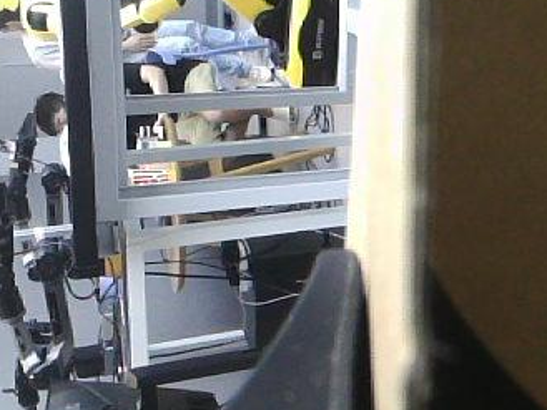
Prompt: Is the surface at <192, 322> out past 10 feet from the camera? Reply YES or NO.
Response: NO

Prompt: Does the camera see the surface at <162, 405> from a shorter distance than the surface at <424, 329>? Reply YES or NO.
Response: NO

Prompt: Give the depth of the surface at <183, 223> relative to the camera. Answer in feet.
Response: 5.3 feet

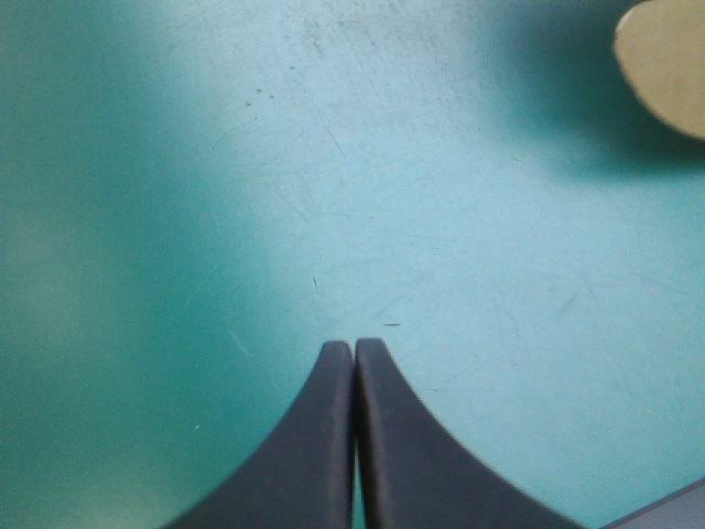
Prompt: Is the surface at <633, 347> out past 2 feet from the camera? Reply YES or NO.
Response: NO

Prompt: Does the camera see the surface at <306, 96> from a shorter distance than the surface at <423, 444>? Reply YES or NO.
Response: NO

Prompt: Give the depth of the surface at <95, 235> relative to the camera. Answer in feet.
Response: 1.1 feet

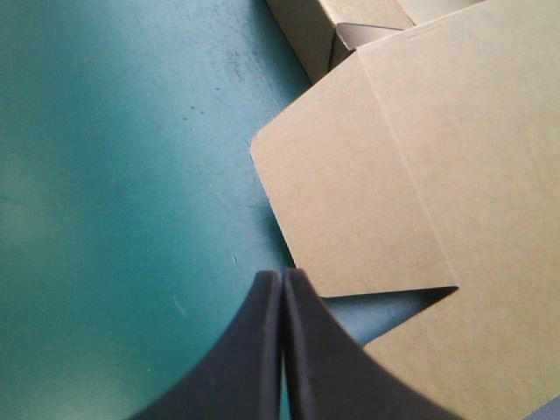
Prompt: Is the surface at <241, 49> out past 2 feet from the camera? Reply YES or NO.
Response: NO

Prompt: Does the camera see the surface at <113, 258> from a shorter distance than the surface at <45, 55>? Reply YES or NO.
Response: YES

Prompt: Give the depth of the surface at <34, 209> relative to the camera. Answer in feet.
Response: 1.2 feet

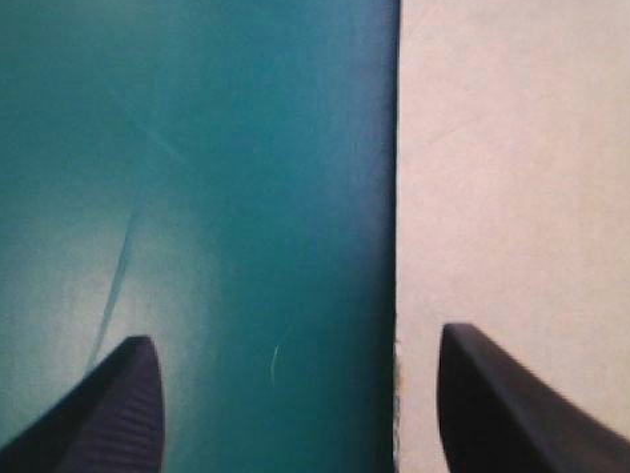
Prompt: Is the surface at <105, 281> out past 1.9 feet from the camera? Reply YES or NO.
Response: NO

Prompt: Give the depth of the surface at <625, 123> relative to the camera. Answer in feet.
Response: 0.8 feet

